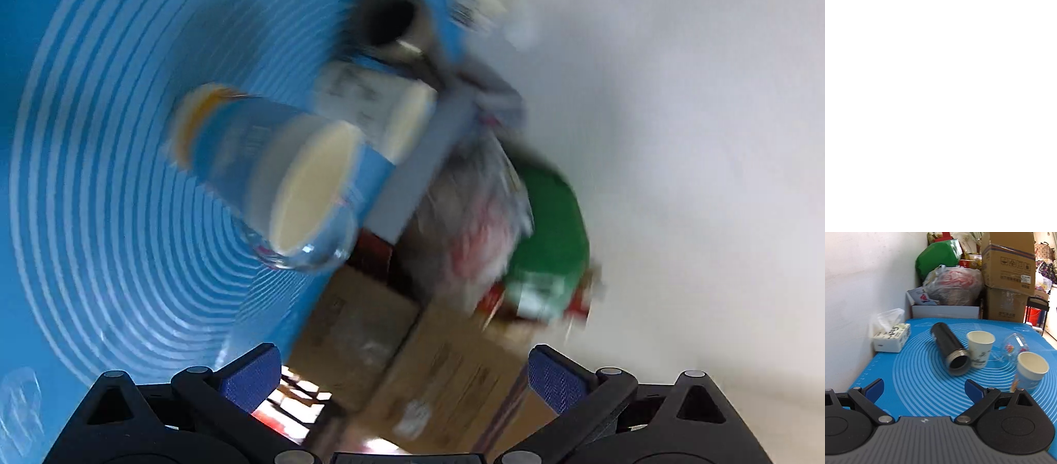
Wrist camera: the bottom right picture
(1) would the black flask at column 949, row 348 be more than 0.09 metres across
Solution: No
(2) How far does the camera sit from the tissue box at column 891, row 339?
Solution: Approx. 0.39 metres
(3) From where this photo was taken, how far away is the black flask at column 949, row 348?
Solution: Approx. 0.30 metres
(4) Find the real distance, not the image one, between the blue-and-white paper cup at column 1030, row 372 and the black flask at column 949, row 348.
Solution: Approx. 0.19 metres
